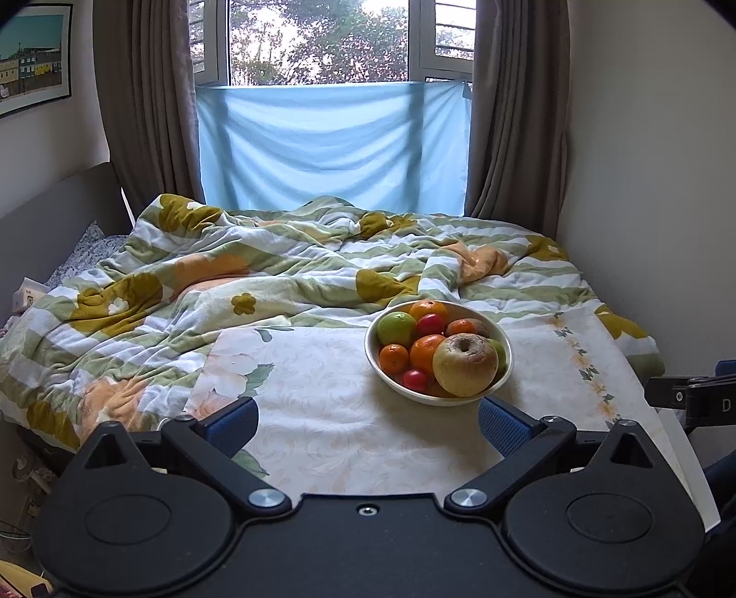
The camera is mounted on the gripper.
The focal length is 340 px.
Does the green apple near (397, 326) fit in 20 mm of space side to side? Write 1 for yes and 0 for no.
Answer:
0
